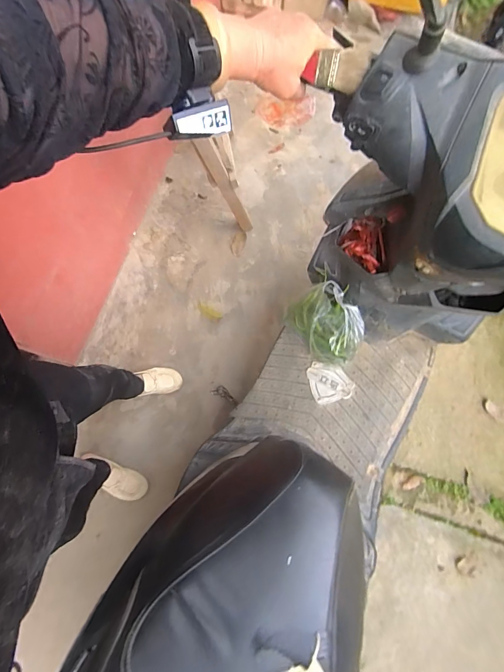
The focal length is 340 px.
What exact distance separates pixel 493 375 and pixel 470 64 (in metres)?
1.488

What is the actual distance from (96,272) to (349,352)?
0.972 m

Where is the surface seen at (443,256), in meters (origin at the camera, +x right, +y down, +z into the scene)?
(0.235, -0.099, 0.425)

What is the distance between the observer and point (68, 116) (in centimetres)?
23.6

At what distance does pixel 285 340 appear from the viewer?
1095 mm

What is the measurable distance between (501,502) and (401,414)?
0.770 meters

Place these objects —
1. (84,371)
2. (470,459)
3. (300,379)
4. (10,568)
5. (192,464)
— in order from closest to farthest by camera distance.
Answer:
(10,568)
(84,371)
(192,464)
(300,379)
(470,459)

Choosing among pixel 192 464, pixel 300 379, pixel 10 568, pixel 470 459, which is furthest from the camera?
pixel 470 459

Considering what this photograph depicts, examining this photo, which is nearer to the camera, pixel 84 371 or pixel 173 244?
pixel 84 371

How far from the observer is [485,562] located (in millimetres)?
1352

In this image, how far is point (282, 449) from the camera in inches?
26.24

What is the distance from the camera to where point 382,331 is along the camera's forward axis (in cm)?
102.0

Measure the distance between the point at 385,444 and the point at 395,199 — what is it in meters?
0.696

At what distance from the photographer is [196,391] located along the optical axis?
134.9 centimetres

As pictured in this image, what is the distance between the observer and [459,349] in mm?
1501

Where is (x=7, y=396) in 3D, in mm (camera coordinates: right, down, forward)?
(-167, 41, 223)

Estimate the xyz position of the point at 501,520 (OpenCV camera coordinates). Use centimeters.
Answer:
(94.6, 69.7, 139.7)

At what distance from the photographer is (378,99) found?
362 millimetres

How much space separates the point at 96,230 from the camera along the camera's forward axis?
1.183m

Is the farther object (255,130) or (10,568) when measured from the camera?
(255,130)

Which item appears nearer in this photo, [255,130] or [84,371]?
[84,371]

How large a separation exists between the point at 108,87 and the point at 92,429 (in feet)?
4.333

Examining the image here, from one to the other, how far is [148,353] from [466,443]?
52.91 inches
